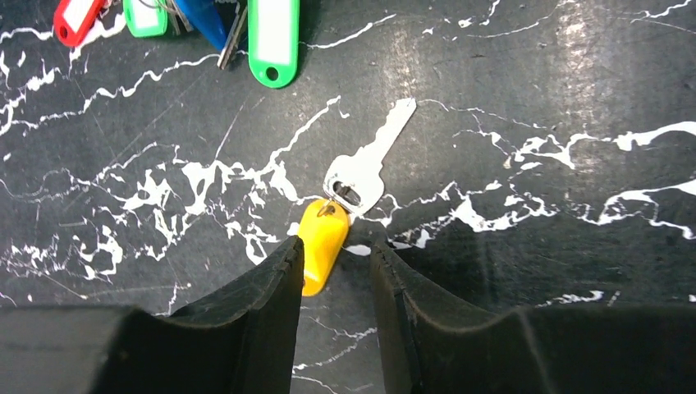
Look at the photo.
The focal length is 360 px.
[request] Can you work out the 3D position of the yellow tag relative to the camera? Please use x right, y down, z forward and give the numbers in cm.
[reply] (-0.8, 1.4, 15.3)
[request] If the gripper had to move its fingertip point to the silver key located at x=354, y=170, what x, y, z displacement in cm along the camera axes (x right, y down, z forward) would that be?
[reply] (0.8, -3.1, 0.4)
